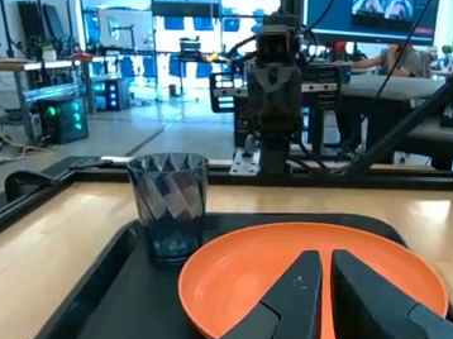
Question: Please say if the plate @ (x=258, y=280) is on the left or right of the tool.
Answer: Left.

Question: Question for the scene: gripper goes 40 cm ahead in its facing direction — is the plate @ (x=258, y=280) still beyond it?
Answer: Nope.

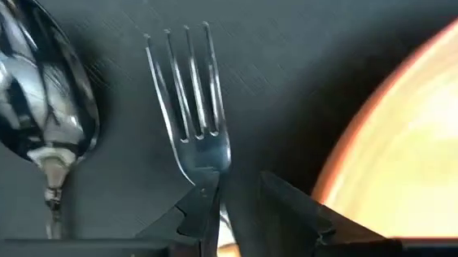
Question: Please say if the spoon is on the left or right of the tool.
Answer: Left.

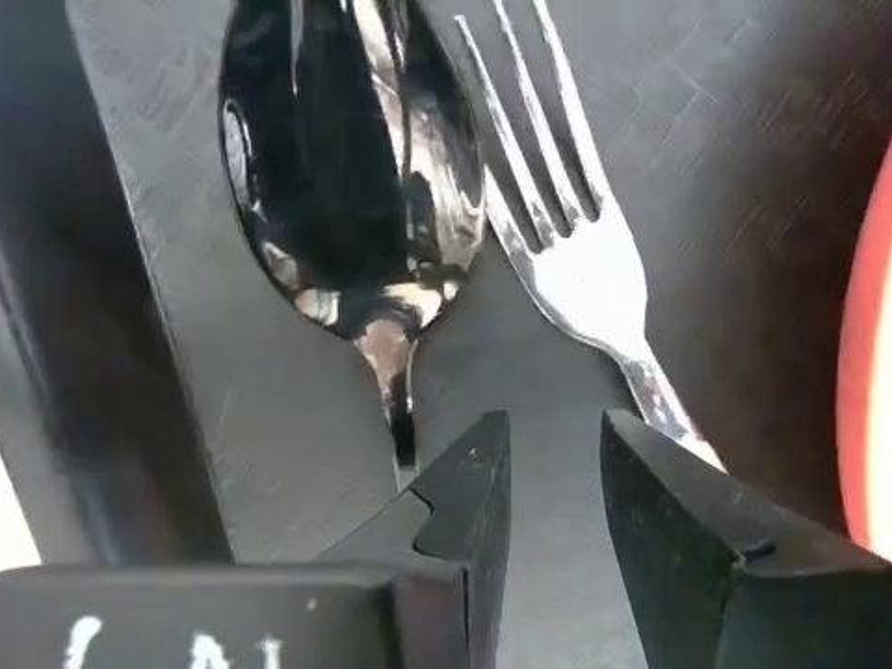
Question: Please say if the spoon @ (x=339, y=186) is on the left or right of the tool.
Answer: Left.

